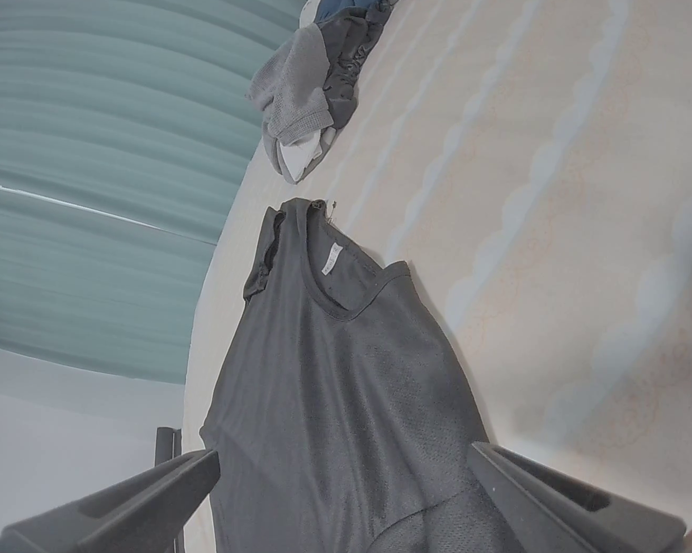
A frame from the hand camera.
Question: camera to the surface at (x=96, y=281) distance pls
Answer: Approx. 1.51 m.

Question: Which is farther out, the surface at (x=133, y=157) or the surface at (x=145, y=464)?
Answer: The surface at (x=145, y=464).

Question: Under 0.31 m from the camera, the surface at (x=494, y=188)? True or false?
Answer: True.

